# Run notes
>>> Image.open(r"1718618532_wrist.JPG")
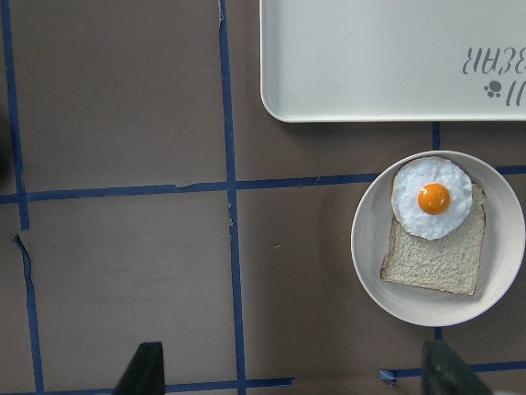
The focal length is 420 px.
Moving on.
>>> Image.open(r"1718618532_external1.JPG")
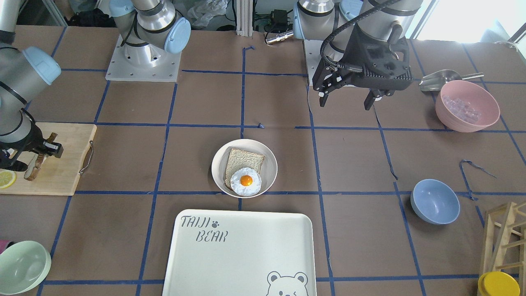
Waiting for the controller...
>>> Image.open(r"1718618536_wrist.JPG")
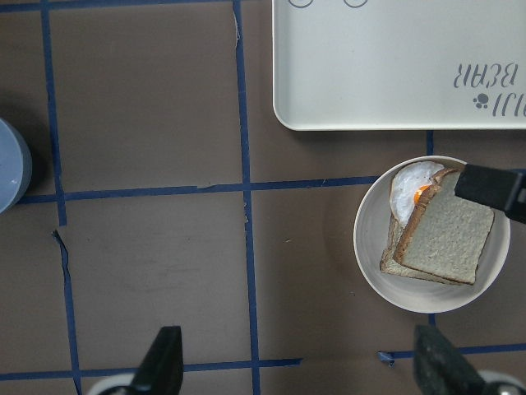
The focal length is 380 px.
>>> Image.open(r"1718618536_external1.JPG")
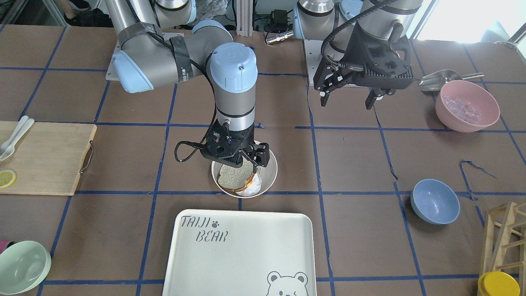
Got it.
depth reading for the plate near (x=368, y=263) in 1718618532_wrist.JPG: 495 mm.
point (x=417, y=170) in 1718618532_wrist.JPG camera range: 472 mm.
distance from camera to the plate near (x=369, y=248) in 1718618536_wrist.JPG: 497 mm.
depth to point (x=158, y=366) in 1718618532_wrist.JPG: 139 mm.
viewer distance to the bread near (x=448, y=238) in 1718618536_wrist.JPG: 467 mm.
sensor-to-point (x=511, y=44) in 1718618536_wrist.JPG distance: 484 mm.
